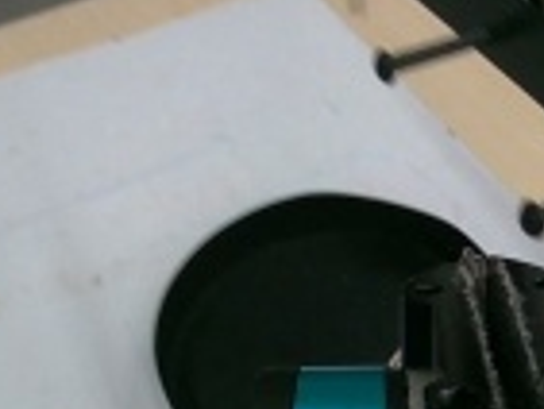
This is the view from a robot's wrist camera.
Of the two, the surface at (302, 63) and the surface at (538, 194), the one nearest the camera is the surface at (538, 194).
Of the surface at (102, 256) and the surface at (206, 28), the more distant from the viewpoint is the surface at (206, 28).
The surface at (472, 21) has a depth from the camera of 24.4 centimetres.
